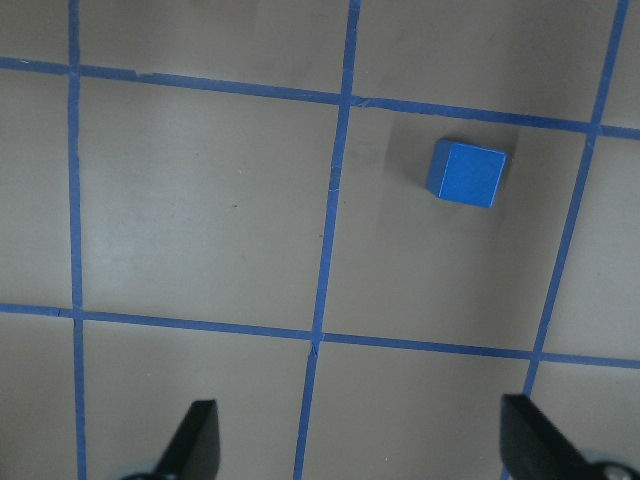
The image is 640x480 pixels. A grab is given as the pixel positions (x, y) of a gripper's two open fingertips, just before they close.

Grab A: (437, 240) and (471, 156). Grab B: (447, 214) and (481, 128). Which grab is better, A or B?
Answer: B

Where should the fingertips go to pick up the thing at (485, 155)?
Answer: [[421, 155], [500, 185]]

